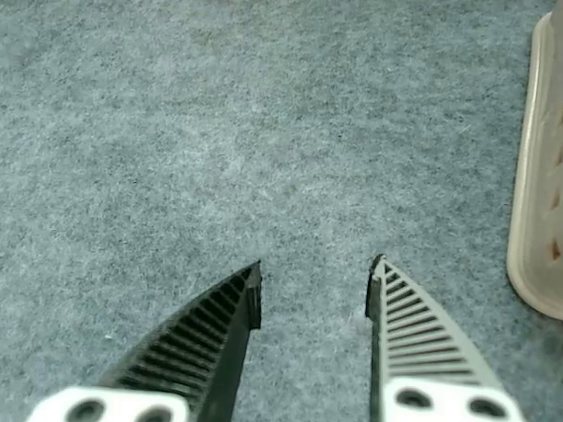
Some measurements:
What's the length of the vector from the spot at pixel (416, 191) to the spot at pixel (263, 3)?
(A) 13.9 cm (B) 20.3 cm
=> (A) 13.9 cm
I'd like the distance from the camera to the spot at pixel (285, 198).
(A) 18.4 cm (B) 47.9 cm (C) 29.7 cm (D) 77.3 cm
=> (A) 18.4 cm
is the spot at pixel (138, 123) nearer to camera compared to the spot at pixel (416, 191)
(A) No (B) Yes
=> (A) No
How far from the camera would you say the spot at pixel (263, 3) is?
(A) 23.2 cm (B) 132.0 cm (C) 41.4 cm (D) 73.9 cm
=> (A) 23.2 cm
